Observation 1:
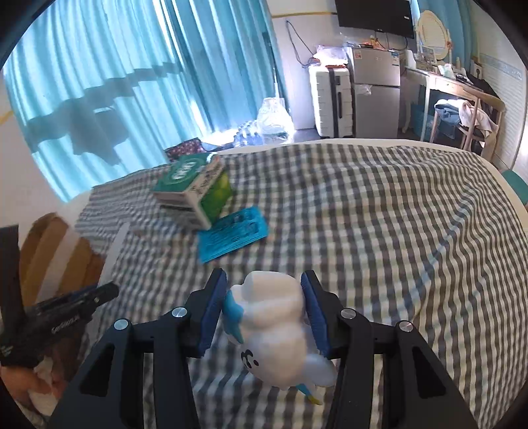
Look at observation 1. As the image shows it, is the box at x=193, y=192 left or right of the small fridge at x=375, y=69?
left
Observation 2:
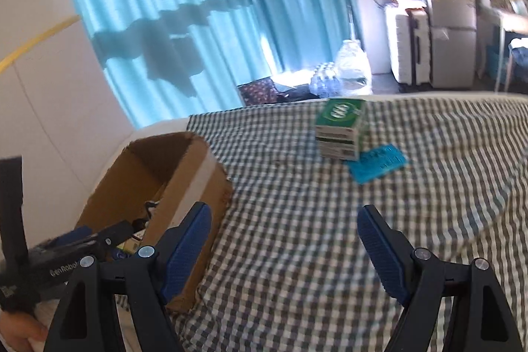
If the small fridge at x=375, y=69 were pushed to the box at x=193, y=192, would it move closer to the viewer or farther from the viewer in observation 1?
closer
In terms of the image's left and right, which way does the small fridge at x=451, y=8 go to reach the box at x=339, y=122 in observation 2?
left
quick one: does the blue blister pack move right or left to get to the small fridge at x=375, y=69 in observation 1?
right
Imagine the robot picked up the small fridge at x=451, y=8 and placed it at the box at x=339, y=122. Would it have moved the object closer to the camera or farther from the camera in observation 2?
closer
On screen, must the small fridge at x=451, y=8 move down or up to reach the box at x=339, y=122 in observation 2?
down
